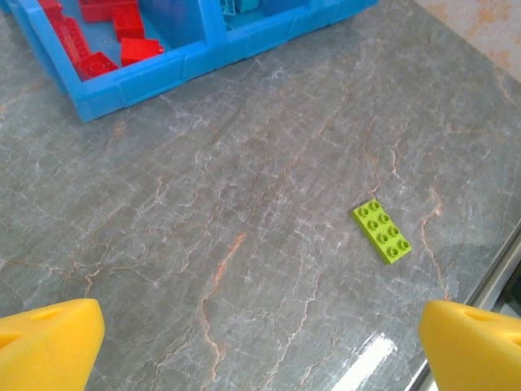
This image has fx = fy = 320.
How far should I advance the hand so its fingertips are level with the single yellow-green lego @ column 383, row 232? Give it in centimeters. 20.9 centimeters.
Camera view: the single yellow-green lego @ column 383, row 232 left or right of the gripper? Right.
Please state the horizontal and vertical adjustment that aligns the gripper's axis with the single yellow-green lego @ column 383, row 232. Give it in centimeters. Right by 12.4 centimeters, then down by 10.3 centimeters.
